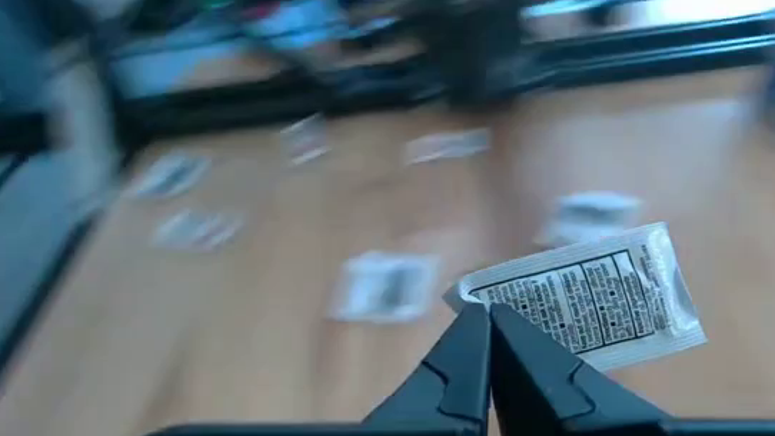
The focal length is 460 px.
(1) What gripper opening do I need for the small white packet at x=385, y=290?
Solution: approximately 6.6 cm
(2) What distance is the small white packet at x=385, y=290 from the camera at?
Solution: approximately 33.0 cm
